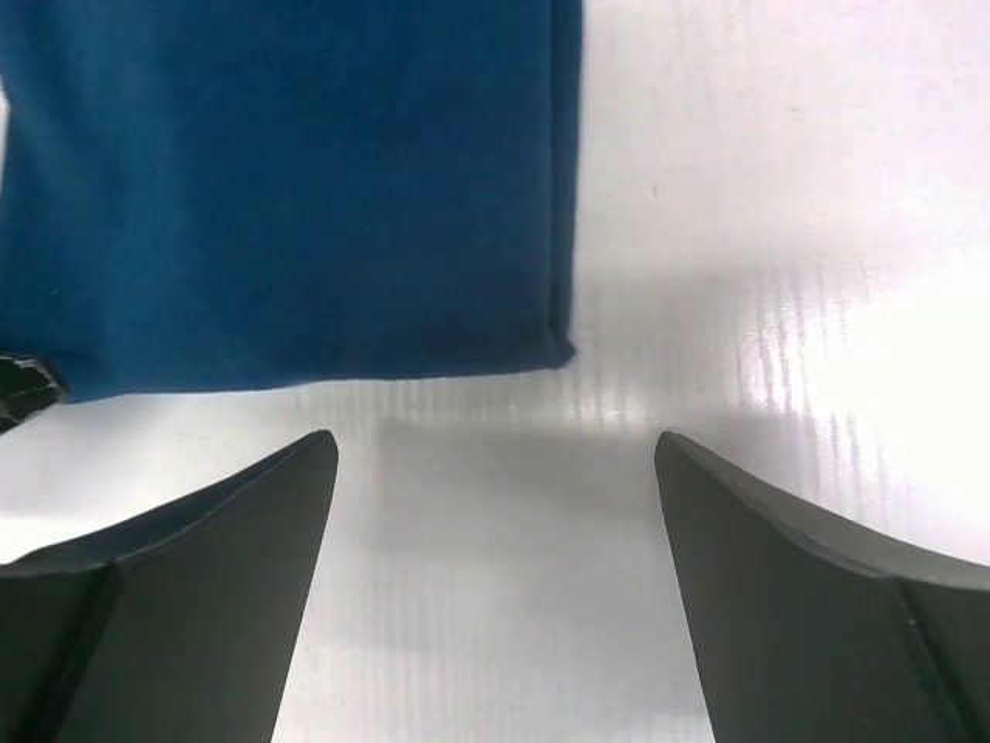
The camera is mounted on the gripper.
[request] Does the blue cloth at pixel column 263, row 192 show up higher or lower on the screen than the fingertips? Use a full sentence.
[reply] The blue cloth at pixel column 263, row 192 is higher in the camera image.
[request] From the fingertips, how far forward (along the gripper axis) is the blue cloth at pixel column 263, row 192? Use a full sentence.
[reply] Only counting the approach direction, the blue cloth at pixel column 263, row 192 is forward of the fingertip plane by 7.1 cm.
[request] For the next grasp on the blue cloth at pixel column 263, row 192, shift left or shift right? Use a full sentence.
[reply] From the hand's current position, the blue cloth at pixel column 263, row 192 is to the left.
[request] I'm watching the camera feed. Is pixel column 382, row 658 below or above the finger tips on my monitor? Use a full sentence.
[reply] Pixel column 382, row 658 appears below the finger tips in the photo.
